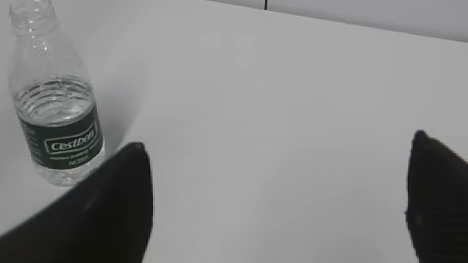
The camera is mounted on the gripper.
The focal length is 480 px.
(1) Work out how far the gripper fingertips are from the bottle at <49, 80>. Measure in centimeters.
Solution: That's about 30.4 cm.
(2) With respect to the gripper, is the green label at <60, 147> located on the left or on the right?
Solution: Looks like left.
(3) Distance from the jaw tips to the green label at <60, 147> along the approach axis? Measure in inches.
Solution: About 9.6 in along the axis.
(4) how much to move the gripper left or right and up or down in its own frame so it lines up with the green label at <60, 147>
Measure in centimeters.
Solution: Move the gripper 17.8 cm to the left and 15.1 cm down.
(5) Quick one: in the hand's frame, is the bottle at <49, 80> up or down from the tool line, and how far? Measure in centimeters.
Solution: The gripper's vertical error to the bottle at <49, 80>, expressed in its own frame, is 8.6 cm down.
